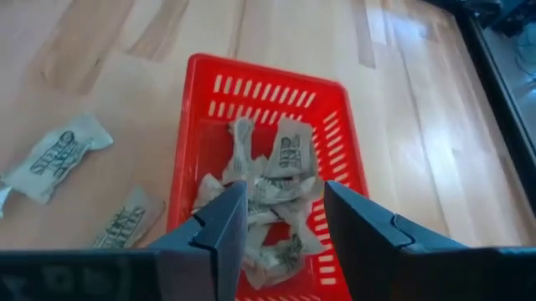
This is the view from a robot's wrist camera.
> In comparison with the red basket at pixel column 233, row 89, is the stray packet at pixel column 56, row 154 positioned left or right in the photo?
left
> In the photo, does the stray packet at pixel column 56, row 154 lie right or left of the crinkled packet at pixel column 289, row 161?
left
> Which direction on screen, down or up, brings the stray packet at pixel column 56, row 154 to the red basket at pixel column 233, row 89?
up
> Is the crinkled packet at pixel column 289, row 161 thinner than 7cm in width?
yes
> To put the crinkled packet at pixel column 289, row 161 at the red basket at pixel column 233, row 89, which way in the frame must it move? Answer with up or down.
up
